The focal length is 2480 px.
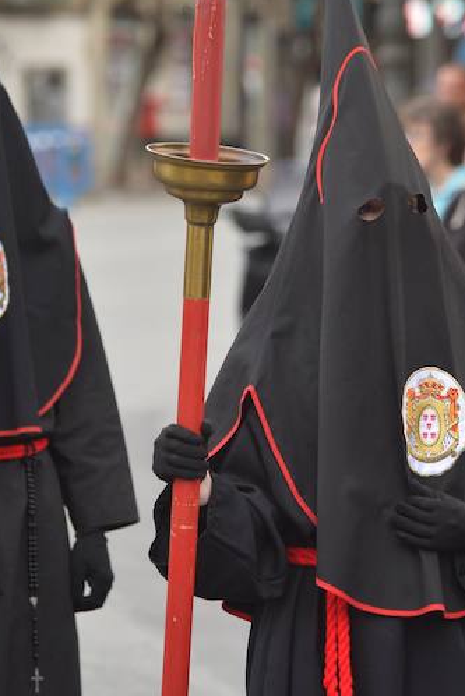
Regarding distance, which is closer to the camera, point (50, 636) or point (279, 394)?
point (279, 394)

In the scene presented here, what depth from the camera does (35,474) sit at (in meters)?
5.09

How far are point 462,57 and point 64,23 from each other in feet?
25.7

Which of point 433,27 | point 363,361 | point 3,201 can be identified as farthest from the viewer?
point 433,27

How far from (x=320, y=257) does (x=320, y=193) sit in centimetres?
11

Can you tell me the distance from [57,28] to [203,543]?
140 ft

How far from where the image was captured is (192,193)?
378 centimetres

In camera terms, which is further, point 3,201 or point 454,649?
point 3,201

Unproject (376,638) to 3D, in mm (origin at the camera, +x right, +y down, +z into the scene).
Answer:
(239, 482, 4134)

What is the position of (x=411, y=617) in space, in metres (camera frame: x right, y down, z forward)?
(0.29, 0.44, 4.10)

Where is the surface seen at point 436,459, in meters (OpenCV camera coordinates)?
(0.34, 0.19, 4.12)

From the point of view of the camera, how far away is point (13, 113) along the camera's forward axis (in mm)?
5109

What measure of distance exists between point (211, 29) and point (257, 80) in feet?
159

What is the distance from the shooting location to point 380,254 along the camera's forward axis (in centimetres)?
405

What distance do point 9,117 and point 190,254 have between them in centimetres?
128

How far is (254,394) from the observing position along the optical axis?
4162 millimetres

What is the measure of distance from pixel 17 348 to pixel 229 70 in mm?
39938

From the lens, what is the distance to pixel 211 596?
4.21 metres

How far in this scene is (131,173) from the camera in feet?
145

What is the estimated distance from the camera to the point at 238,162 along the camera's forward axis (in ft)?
12.4

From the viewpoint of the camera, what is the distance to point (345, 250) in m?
4.02

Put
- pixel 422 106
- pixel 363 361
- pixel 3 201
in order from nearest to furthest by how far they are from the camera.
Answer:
1. pixel 363 361
2. pixel 3 201
3. pixel 422 106

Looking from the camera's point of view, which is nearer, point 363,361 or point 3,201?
point 363,361
